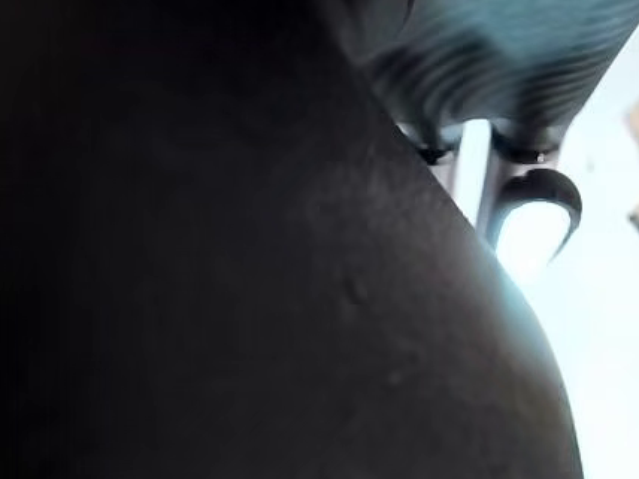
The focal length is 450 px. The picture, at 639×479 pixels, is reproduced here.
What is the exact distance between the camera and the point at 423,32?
0.082m

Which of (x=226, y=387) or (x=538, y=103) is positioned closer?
(x=226, y=387)

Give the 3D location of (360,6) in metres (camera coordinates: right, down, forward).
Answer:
(0.006, -0.032, 0.068)

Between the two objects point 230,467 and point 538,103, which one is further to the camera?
point 538,103

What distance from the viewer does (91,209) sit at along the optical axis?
36mm

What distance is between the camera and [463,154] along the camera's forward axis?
0.387 ft

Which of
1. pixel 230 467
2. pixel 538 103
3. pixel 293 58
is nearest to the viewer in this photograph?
pixel 230 467

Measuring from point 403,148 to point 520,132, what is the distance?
2.29 inches

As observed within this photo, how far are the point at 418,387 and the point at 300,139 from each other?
0.027m

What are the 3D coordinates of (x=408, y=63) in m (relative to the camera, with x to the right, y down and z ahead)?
(0.017, -0.032, 0.087)

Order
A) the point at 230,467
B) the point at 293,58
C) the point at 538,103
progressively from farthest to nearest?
the point at 538,103
the point at 293,58
the point at 230,467

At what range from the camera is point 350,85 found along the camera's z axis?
2.20 inches

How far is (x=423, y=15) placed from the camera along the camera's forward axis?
8.0 cm

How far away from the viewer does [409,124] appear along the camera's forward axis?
0.101 metres

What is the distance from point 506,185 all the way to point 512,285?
0.065 m

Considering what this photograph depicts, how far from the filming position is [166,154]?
0.040m

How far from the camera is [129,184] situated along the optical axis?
0.125 feet

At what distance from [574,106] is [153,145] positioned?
0.091 meters

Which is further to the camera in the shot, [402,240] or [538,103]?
[538,103]

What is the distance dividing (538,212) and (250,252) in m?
0.099

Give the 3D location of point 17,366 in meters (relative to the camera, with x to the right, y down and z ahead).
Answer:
(-0.020, 0.008, 0.031)

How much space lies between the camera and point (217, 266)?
38 mm
